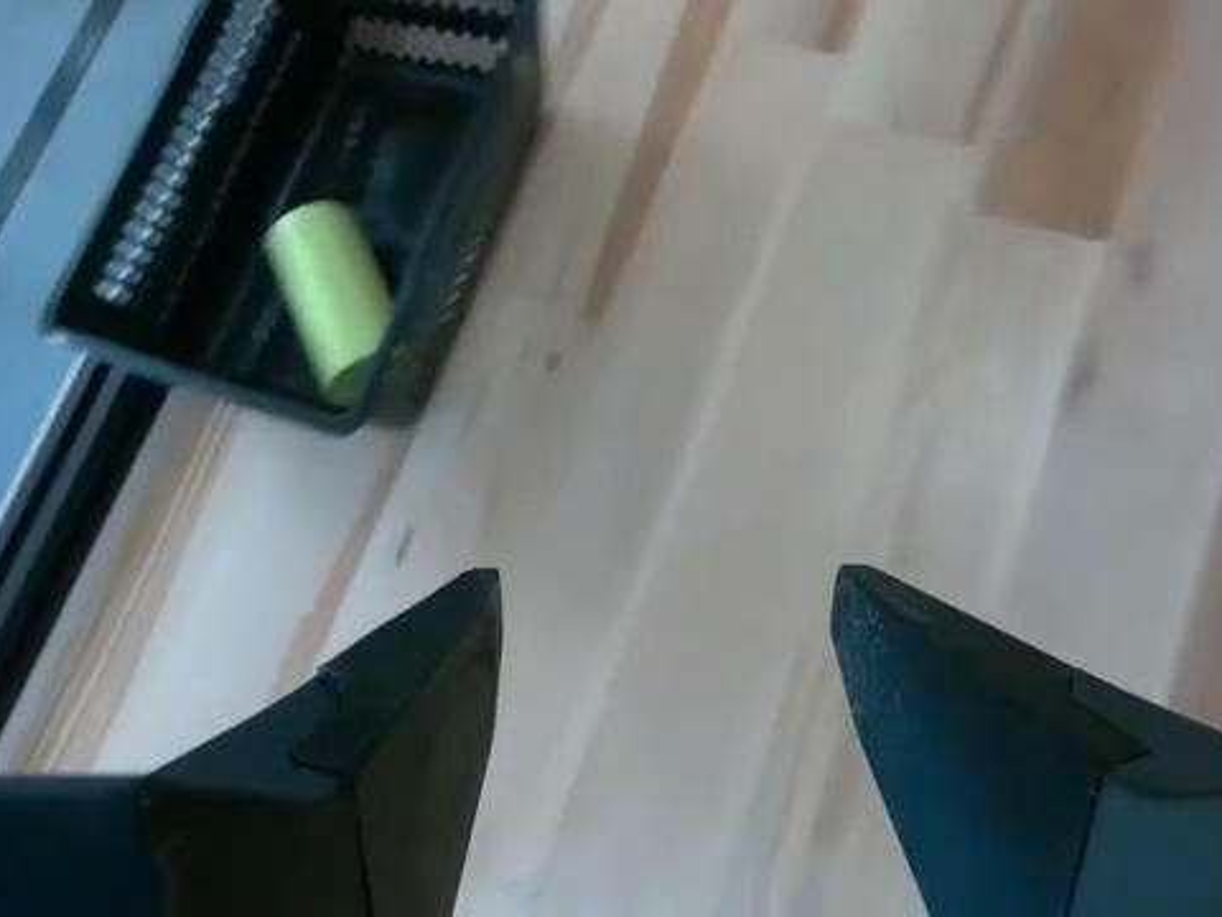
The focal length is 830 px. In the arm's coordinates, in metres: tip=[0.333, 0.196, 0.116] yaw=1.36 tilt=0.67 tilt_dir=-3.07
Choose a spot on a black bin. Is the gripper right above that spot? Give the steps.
Black bin: at (357, 103)
Where the gripper would land: (743, 662)
Gap right in the image ≈ -0.130 m
Gap up in the image ≈ 0.203 m
Image right, in the arm's axes = (cos(yaw), sin(yaw)) = (cos(1.36), sin(1.36)) = (0.209, 0.978)
Image up, in the arm's axes = (-sin(yaw), cos(yaw)) = (-0.978, 0.209)
Move = gap right × image right + gap up × image up = -0.130 × (0.209, 0.978) + 0.203 × (-0.978, 0.209) = (-0.226, -0.085) m
Target = tip + move = (0.333, 0.196) + (-0.226, -0.085) = (0.107, 0.111) m
Distance to move = √((-0.226)² + (-0.085)²) = 0.241 m
Lined up (within 0.02 m)? 0.241 ≥ 0.02, so no
